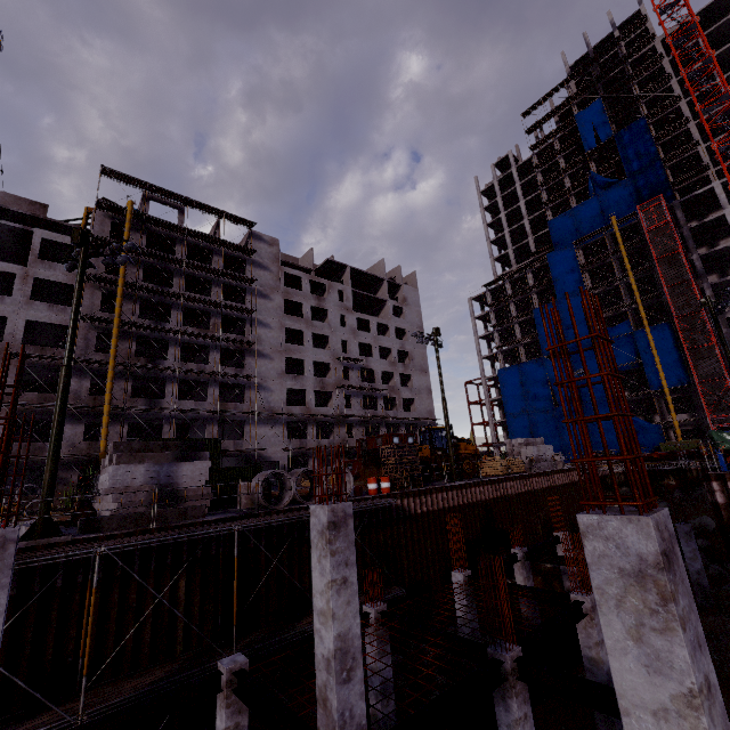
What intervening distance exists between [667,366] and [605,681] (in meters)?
45.8

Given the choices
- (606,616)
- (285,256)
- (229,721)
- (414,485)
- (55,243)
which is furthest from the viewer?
(285,256)

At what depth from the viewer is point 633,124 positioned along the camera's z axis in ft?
178

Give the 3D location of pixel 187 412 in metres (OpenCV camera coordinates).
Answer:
(-17.75, 4.74, 36.53)

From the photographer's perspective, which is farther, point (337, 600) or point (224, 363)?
point (224, 363)

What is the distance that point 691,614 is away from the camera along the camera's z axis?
3160mm

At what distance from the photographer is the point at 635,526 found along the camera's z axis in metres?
3.21

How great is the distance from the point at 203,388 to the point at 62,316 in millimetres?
14231

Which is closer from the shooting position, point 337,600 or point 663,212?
point 337,600

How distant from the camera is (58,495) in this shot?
2909cm

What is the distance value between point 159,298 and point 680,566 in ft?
142

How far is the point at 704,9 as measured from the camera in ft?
168

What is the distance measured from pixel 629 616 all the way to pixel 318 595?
16.7 feet

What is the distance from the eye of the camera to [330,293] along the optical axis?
175ft

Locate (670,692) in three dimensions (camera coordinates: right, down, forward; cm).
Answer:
(244, 262, 291)

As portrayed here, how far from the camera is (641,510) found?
3.24 metres

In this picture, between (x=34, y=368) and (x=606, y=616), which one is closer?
(x=606, y=616)

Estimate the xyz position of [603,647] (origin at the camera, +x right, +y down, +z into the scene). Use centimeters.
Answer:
(768, 908, 1173)

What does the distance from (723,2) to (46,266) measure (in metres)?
90.4

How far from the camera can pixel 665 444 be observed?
4188 cm

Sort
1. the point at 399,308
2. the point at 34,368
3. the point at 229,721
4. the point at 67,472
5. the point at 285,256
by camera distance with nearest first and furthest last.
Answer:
the point at 229,721, the point at 67,472, the point at 34,368, the point at 285,256, the point at 399,308

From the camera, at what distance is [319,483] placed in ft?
24.3

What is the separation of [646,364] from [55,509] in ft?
205
